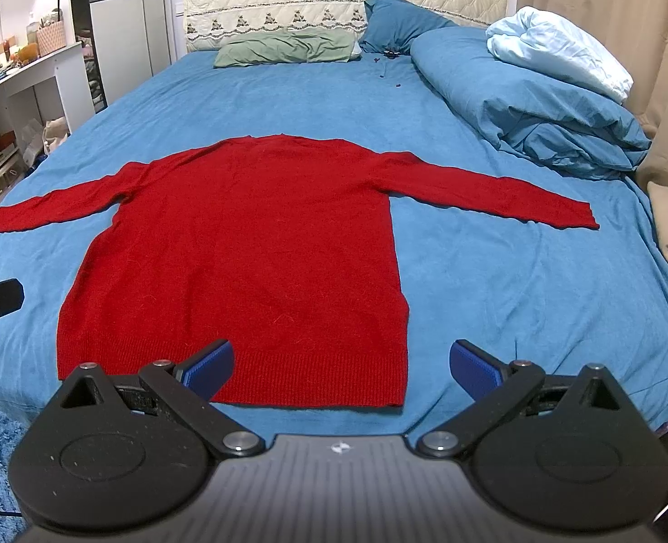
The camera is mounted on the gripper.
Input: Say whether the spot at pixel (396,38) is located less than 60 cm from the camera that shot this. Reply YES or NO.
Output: NO
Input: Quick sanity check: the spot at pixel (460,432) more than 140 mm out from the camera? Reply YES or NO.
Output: NO
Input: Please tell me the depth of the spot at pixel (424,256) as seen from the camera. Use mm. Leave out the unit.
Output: 463
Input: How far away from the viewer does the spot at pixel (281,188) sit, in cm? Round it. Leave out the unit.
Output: 57
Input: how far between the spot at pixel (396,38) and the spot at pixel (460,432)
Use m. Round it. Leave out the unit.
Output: 1.77
